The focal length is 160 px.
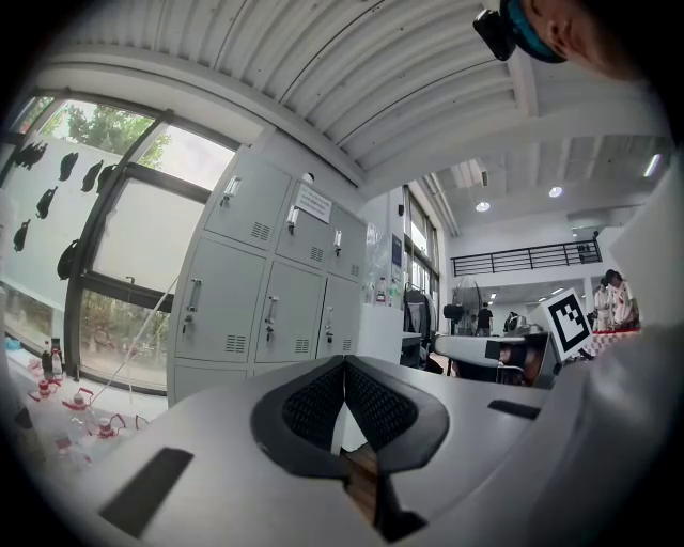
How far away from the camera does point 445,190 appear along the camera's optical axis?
13.121ft

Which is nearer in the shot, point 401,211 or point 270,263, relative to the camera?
point 270,263

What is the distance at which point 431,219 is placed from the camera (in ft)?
16.149

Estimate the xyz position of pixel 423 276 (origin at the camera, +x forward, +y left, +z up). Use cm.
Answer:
(420.2, -229.1, -3.6)

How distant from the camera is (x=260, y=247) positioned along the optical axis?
610 millimetres

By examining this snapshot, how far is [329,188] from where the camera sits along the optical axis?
1.518 m

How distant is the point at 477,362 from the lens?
12.3cm

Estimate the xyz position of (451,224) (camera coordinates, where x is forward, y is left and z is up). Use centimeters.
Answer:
(510.5, -403.2, 183.7)

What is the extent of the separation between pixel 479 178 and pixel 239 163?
5.731 meters

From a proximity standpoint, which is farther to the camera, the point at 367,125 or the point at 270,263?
the point at 367,125

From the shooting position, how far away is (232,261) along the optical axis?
0.531 m

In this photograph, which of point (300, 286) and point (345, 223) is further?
point (345, 223)

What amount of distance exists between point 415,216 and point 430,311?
2.940 m

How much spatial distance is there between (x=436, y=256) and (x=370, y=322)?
5.491 m

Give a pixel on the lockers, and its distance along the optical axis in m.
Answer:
(271, 283), 0.634 m

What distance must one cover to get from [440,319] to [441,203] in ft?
12.365

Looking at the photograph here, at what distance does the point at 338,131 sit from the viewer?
1.347 m

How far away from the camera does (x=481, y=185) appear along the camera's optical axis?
135.62 inches
